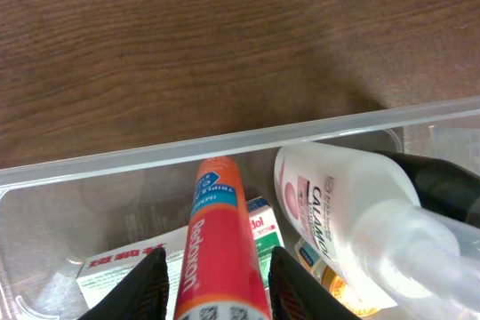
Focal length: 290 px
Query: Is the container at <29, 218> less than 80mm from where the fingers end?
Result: No.
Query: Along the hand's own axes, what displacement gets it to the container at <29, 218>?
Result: Left: 127mm, then down: 46mm, then forward: 82mm.
